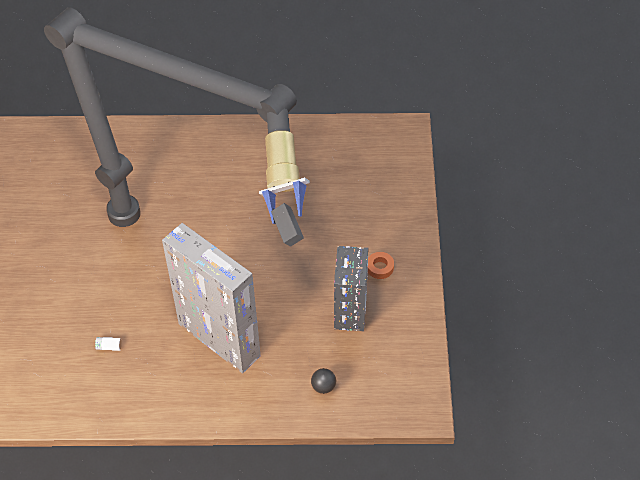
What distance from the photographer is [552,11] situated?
433.8cm

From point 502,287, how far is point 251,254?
1.22m

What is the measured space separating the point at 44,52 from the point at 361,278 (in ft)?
7.49

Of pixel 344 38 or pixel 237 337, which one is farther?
pixel 344 38

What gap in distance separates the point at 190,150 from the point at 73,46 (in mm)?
579

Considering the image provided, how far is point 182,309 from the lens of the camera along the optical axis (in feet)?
8.00

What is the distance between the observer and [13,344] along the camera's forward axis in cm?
248.8

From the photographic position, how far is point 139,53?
2.27 metres

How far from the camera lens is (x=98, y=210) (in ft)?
8.86

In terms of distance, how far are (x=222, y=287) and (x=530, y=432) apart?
1.42 meters

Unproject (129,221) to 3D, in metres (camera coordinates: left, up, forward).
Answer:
(0.428, 0.042, 2.656)

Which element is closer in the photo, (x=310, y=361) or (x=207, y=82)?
(x=207, y=82)

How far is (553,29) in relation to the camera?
4.28 metres

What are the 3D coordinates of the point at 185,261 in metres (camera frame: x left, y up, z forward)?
(0.257, -0.041, 2.260)

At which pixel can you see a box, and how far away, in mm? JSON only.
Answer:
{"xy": [287, 224], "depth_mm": 2240}

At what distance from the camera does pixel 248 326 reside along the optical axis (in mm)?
2336

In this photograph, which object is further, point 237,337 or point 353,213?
point 353,213

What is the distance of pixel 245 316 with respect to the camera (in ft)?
7.55
